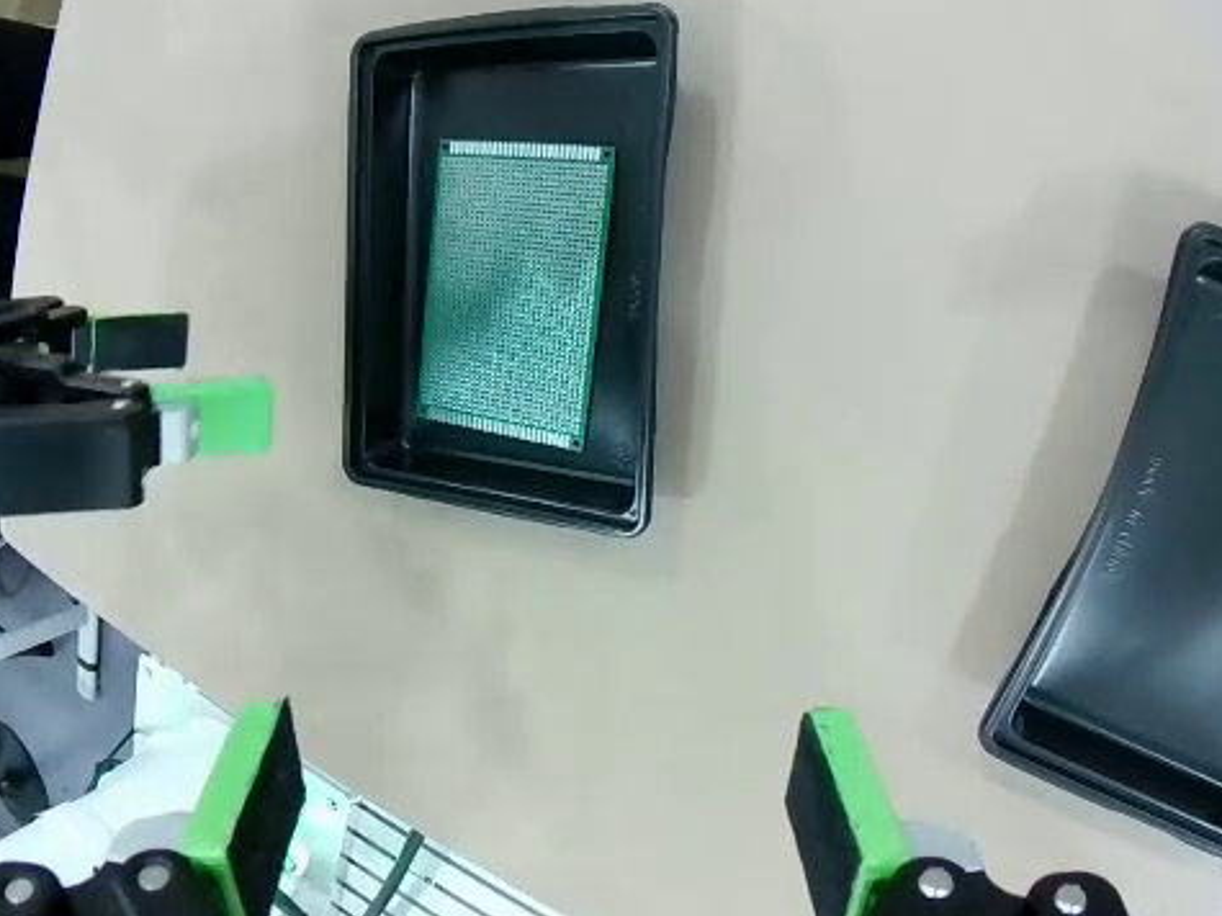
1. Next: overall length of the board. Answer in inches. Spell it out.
five inches
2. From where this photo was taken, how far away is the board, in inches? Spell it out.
fourteen inches
